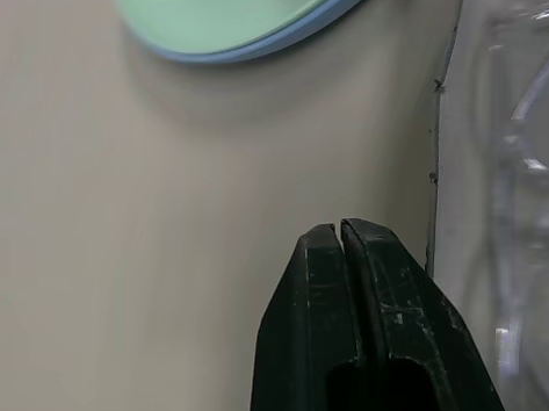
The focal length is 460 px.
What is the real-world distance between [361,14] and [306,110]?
0.040 m

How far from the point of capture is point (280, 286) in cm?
7.7

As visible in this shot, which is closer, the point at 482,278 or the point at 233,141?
the point at 482,278

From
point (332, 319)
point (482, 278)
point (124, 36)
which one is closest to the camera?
point (332, 319)

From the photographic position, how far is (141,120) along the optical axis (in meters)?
0.224

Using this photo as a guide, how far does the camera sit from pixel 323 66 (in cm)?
16.7

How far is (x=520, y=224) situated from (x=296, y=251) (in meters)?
0.075

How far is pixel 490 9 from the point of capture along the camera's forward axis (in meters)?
0.136

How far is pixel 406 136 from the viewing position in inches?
5.74

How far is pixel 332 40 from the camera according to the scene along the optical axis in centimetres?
16.7

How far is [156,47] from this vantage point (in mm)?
207

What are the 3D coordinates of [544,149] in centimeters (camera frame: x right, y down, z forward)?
(7.6, -1.6, 12.3)

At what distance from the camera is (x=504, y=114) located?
0.130 meters

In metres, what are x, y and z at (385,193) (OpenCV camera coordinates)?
(0.036, -0.004, 0.147)

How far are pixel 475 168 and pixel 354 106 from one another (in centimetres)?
4.7

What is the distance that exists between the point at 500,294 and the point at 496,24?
81 millimetres

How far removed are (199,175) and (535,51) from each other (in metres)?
0.132

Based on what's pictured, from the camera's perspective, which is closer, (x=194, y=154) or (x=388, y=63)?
(x=388, y=63)

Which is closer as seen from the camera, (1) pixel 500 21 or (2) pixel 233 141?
(1) pixel 500 21

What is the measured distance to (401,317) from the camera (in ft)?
0.216

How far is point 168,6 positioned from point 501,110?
0.164 meters

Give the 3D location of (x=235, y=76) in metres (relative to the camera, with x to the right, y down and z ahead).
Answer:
(-0.017, -0.055, 0.194)

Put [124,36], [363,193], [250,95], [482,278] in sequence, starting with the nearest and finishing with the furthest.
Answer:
1. [482,278]
2. [363,193]
3. [250,95]
4. [124,36]
